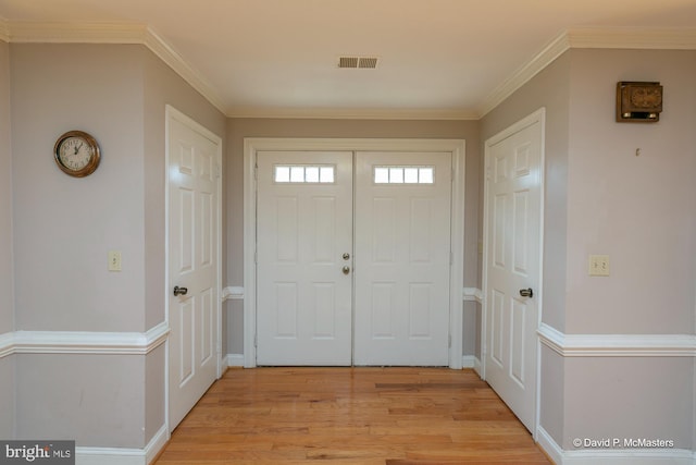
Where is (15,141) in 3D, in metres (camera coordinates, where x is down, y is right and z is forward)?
(-0.49, -1.77, 2.12)

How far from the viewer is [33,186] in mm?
2123

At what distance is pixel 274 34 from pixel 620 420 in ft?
9.33

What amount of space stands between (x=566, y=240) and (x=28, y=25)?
10.0 feet

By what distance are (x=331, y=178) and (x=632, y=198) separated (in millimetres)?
2317

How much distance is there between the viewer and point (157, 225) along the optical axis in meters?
2.29

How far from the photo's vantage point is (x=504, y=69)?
2650 millimetres

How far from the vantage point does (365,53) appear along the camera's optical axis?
240 cm

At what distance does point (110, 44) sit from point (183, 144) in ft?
2.27

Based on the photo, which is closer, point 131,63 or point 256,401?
point 131,63

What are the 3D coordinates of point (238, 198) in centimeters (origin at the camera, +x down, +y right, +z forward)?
(-31, -101, 365)

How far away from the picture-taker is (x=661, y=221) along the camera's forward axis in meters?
2.15

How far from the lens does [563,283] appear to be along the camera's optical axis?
2.18 m

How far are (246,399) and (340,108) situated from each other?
2543mm

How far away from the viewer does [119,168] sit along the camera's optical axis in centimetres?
213

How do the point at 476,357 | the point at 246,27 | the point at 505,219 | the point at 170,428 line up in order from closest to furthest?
the point at 246,27 < the point at 170,428 < the point at 505,219 < the point at 476,357

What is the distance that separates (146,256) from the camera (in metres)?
2.16

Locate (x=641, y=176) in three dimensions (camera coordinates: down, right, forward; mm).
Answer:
(-300, 1585, 2145)

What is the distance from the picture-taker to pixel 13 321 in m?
2.14

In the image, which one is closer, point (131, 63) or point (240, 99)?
point (131, 63)

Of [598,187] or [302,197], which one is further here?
[302,197]

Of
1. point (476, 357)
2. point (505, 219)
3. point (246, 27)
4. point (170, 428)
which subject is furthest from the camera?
point (476, 357)

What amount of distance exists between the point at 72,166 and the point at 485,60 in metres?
2.48
